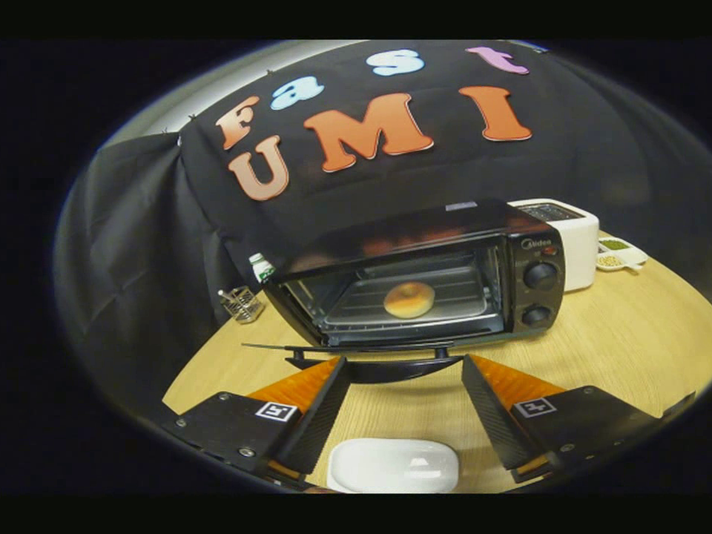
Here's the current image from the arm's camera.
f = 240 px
Operator: I'd like the distance from the camera to the white toaster @ (575, 240). (in centimeters) Digits only.
Robot: 24.2
Operator: How far away does the round bun @ (409, 299) sit from the point where this was shot? (in centimeters) Digits only.
Robot: 31.9
Operator: Could you tell me how far apart the white toaster @ (575, 240) and the bottle @ (262, 266) really are? (in centimeters) Digits only.
Robot: 71.3
Operator: closer to camera: the toaster oven @ (428, 271) or the bottle @ (262, 266)?
Robot: toaster oven
